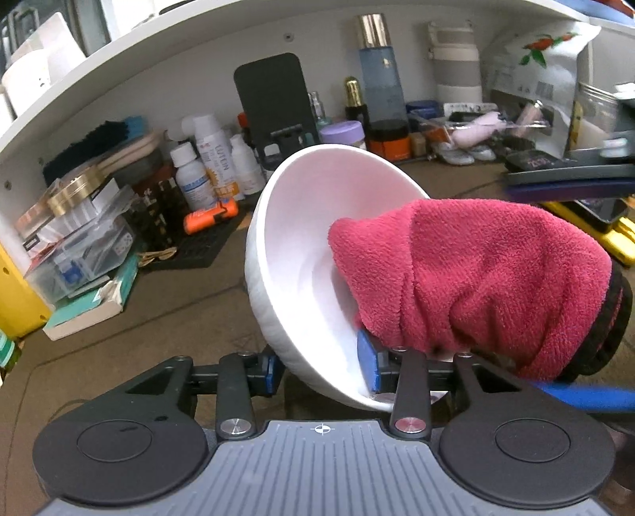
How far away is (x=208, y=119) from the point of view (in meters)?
0.30

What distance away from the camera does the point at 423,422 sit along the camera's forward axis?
59mm

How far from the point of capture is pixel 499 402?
60mm

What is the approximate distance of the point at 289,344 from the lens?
3.44 inches

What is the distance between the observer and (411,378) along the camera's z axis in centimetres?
8.3

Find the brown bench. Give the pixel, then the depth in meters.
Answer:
(167, 318), 0.234 meters

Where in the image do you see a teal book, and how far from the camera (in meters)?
[93, 306], 0.245 meters

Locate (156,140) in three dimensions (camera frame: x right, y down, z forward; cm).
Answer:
(-22.0, -16.9, 31.7)

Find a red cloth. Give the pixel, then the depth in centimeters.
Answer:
(468,278), 11.7 centimeters

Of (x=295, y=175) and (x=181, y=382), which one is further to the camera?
(x=295, y=175)

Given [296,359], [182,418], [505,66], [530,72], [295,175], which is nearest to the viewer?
[182,418]

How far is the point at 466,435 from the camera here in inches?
1.97

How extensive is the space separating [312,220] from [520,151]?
30.4 cm

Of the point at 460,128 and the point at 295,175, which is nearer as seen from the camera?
the point at 295,175

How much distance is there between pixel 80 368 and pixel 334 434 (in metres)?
0.29

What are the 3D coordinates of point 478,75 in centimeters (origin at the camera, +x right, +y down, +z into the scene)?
(24.3, -30.5, 34.2)

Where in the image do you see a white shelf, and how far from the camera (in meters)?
(167, 52), 0.250 meters

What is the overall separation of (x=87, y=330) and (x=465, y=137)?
485mm

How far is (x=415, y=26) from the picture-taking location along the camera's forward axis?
13.18 inches

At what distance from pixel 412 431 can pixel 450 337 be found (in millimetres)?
80

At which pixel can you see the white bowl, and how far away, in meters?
(302, 238), 0.136 meters

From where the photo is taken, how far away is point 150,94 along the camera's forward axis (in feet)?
1.03
